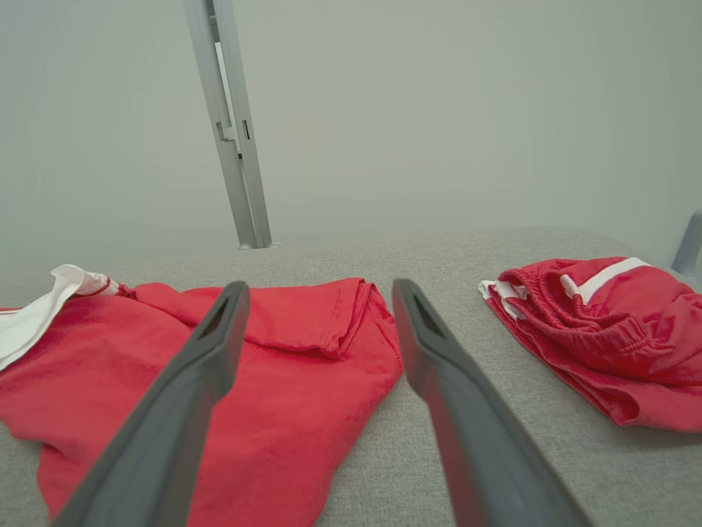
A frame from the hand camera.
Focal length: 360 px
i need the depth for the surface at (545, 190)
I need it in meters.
0.782 m
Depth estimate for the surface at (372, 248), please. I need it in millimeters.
458 mm
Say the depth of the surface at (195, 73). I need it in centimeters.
63.1 cm
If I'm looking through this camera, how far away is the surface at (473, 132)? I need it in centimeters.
71.5 cm
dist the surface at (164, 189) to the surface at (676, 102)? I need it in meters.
1.012 m
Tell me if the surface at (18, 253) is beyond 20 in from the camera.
yes
